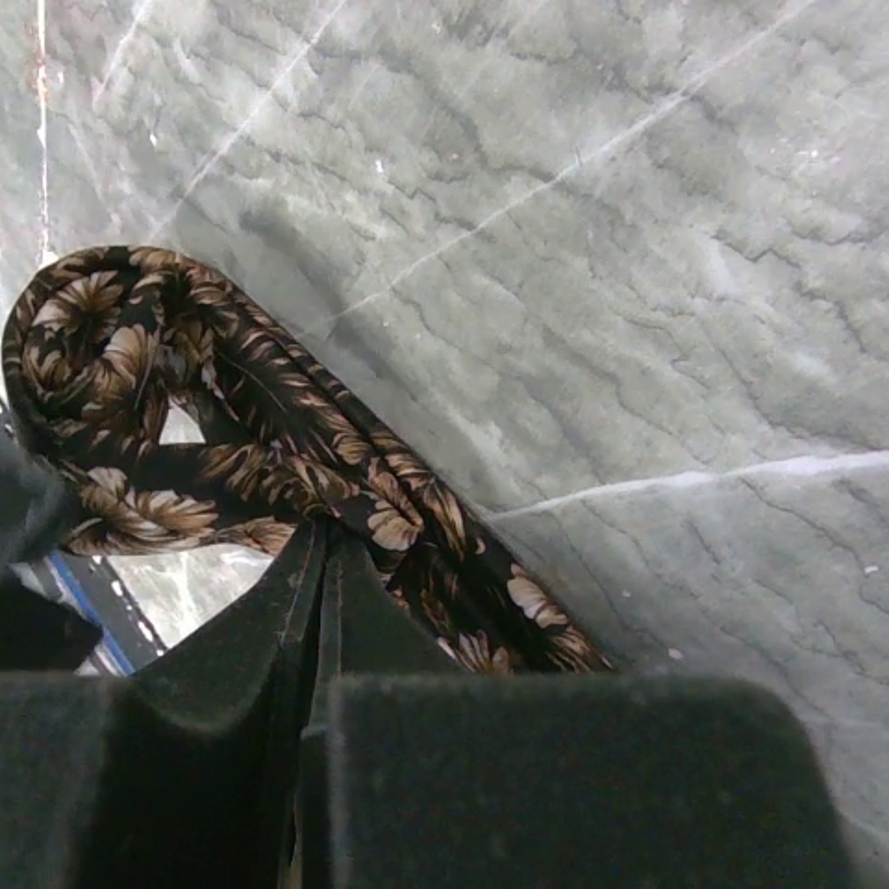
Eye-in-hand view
Input: Measure the sideways offset of the fabric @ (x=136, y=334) from the jaws. Answer in millimeters.
Output: 36mm left
Input: Along the gripper's forward direction, how far do the fingertips have left to the fabric? Answer in millimeters.
Output: 28mm
